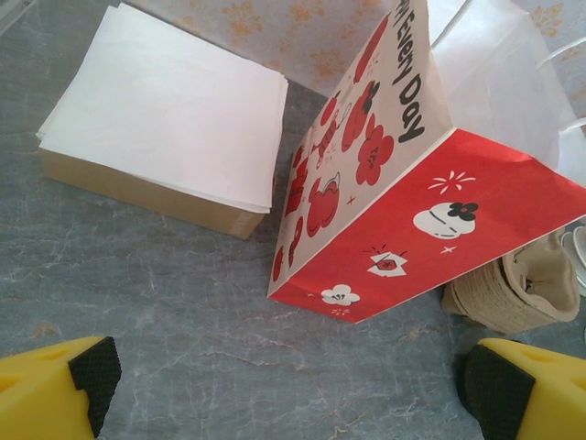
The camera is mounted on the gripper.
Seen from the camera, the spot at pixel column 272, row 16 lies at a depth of 51.1 centimeters.
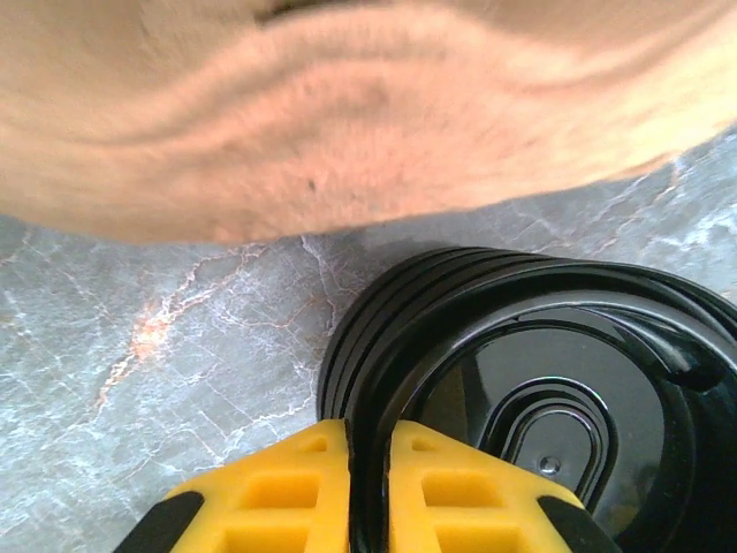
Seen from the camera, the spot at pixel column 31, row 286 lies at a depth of 14.8 centimeters.
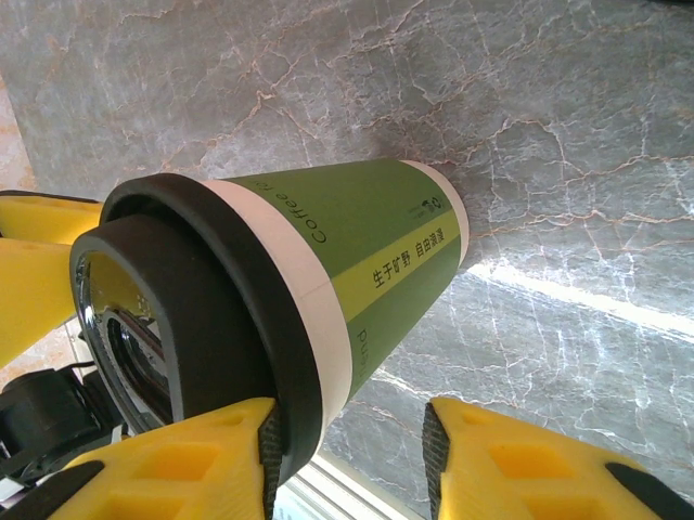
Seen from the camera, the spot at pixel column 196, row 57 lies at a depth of 25.2 centimeters.
